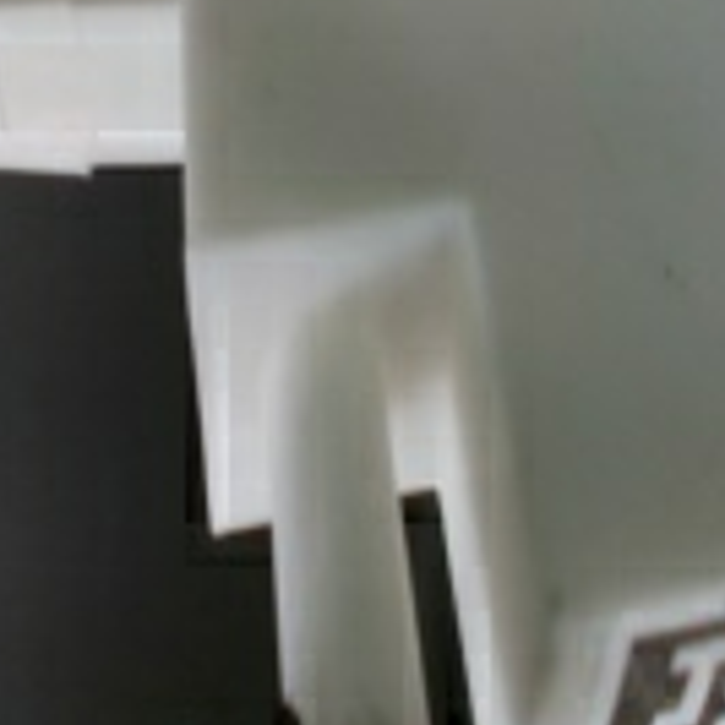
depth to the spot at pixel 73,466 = 24.4 centimeters.
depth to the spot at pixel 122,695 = 28.8 centimeters.
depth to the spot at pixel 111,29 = 15.6 centimeters.
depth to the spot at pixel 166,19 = 15.6 centimeters.
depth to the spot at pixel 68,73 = 15.9 centimeters.
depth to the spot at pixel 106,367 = 23.1 centimeters.
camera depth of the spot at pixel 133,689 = 28.7 centimeters.
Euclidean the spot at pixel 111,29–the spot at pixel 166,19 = 1.0 centimeters.
